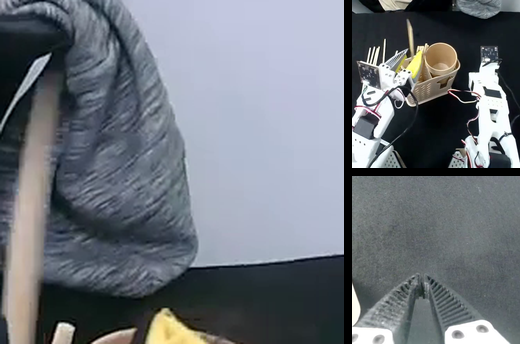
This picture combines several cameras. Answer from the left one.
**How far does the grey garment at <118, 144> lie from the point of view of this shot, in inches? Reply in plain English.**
The grey garment at <118, 144> has a depth from the camera of 21.3 in.

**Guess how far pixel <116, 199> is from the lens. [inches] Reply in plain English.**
Looking through the camera, pixel <116, 199> is about 21.3 in away.

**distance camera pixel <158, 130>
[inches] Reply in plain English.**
Seen from the camera, pixel <158, 130> lies at a depth of 21.6 in.

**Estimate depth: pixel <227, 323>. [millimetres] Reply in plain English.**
From the lens, pixel <227, 323> is about 556 mm away.

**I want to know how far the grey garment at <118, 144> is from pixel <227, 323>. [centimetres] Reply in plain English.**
The Euclidean distance from the grey garment at <118, 144> to pixel <227, 323> measures 16.1 cm.

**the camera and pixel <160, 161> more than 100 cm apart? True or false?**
false

